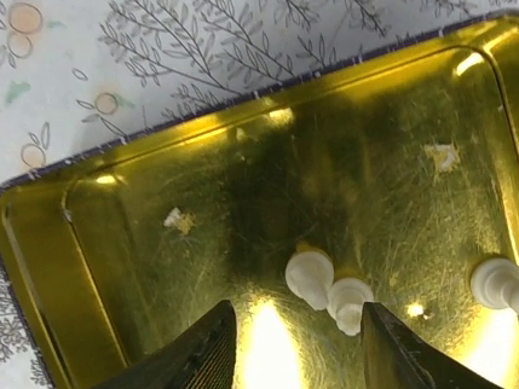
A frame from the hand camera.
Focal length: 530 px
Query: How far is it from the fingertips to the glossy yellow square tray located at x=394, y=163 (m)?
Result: 0.076 m, roughly.
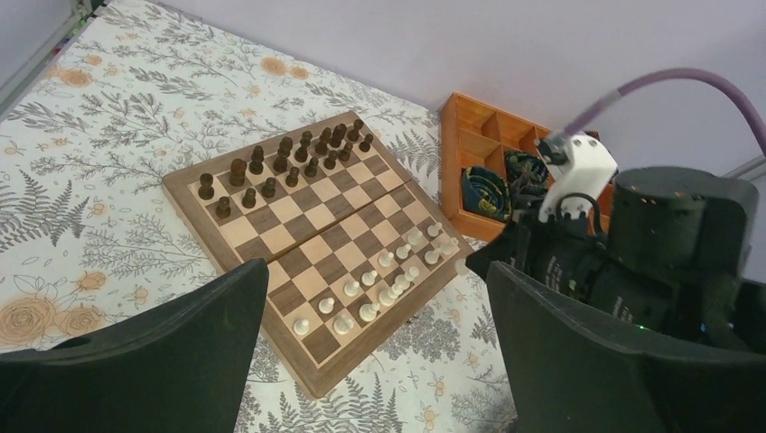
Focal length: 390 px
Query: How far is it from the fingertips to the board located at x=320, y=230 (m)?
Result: 0.327 m, roughly.
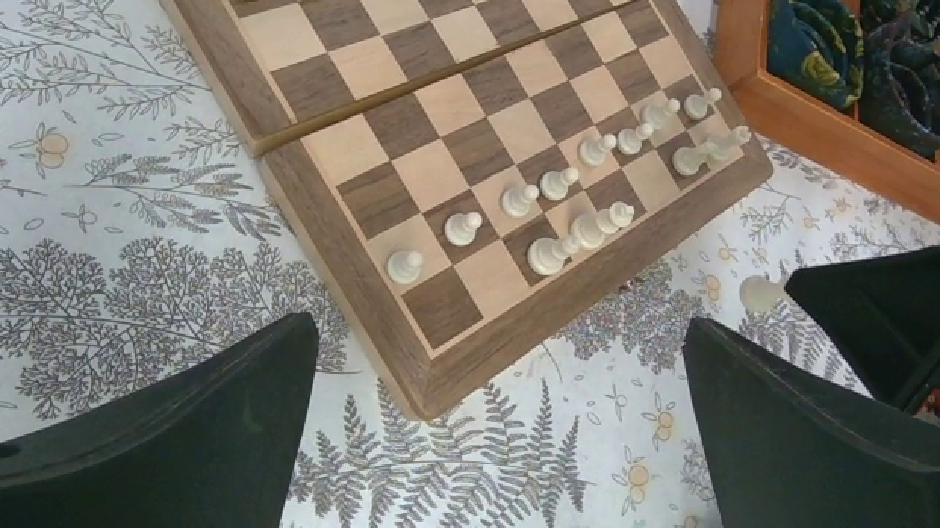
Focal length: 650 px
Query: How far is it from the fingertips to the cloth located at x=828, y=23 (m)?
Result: 0.423 m, roughly.
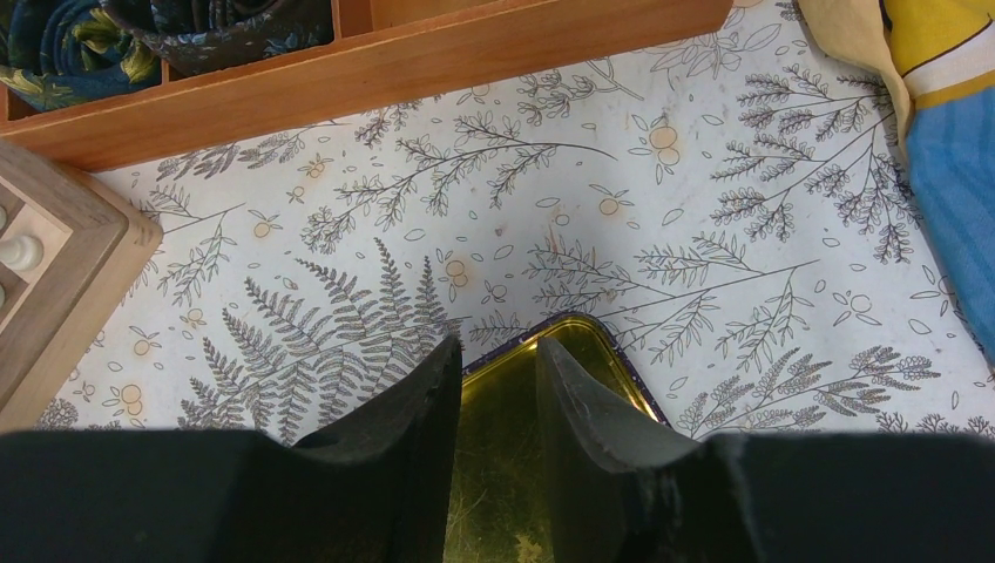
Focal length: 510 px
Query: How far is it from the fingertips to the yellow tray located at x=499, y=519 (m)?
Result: 0.113 m, roughly.
